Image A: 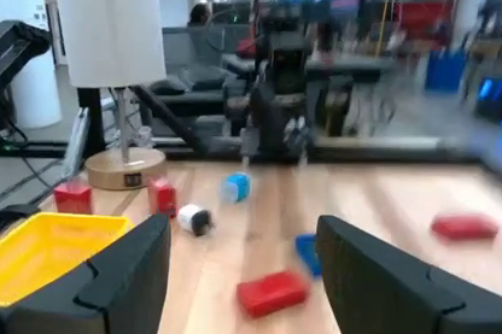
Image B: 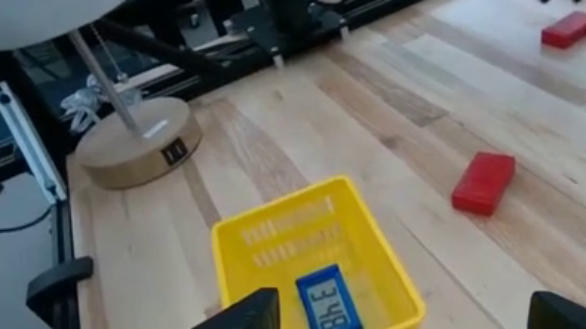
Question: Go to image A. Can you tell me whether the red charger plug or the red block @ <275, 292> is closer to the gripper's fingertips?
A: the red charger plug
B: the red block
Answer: B

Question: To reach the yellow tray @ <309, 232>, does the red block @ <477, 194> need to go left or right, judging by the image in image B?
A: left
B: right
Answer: A

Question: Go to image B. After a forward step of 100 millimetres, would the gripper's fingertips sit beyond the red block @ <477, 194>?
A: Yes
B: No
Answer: B

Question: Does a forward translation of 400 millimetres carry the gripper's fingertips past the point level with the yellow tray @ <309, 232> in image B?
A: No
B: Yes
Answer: B

